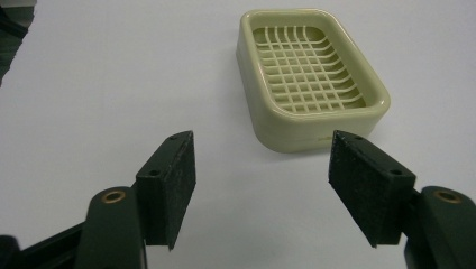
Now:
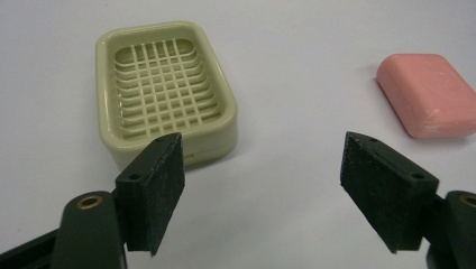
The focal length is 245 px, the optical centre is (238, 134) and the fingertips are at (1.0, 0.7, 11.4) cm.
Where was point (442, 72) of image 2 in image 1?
out of view
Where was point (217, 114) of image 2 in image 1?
[356, 102]
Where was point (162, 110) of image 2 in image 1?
[303, 90]
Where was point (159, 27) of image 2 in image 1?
[294, 13]
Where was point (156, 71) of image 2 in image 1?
[290, 53]
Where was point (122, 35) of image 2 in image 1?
[260, 15]
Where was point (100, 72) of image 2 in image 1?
[250, 45]
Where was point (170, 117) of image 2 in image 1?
[312, 98]
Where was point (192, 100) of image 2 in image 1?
[330, 85]
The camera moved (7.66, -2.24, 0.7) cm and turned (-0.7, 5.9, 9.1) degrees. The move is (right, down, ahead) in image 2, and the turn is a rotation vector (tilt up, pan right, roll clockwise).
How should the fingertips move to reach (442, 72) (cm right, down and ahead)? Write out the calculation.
Match in image 1: out of view, so can't triangulate
Depth ≈ 19.6 cm
Right of the camera ≈ 16.6 cm
Down from the camera ≈ -5.1 cm
From the fingertips = (right, down, depth) − fingertips = (16.6, -5.1, 19.6) − (1.0, 0.7, 11.4) = (15.6, -5.8, 8.2) cm
Between the fingers? no
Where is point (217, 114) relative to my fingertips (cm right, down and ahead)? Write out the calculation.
Match in image 1: (356, 102)
Lens distortion: small
Without the rotation = (356, 102) rotated by (0.7, -5.9, -9.1) degrees = (320, 85)
Shift in x = 320 − 217 = 103 px
Pixels from centre = 320 − 238 = 82 px
Depth = (focal length × move right − pixels from centre × move ahead) / shift = (245 × 7.66 − 82 × 0.7) / 103 = (1876.7 − 57.4) / 103 = 1819.3 / 103 = 17.7 cm
Right of the camera = (x − centre x) × depth / focal length = (217 − 238) × 17.7 / 245 = -1.5 cm
Down from the camera = (y − centre y) × depth / focal length = (114 − 134) × 17.7 / 245 = -1.4 cm
From the fingertips = (right, down, depth) − fingertips = (-1.5, -1.4, 17.7) − (1.0, 0.7, 11.4) = (-2.5, -2.1, 6.3) cm
Between the fingers? no
